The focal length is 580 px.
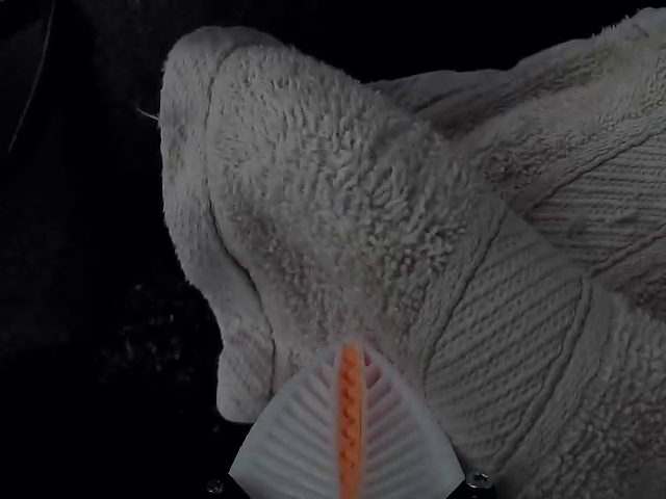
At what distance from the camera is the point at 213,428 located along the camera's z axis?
0.511ft

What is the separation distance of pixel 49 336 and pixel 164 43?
11.8 centimetres

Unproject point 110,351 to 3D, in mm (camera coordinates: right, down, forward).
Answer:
(-76, 30, 174)

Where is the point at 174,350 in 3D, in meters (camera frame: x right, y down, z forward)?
(-0.050, 0.027, 0.165)

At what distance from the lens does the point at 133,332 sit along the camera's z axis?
0.563ft

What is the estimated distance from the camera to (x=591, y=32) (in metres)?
0.140

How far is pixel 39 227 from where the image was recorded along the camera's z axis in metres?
0.198

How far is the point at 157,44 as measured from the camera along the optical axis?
0.196 meters

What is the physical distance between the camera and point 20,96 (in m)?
0.225

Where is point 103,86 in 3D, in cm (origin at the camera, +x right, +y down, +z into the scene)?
(-9.4, -6.9, 20.1)

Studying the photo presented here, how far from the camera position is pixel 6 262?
0.664ft

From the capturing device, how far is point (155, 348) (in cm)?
16.8

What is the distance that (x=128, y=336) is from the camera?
0.172 m
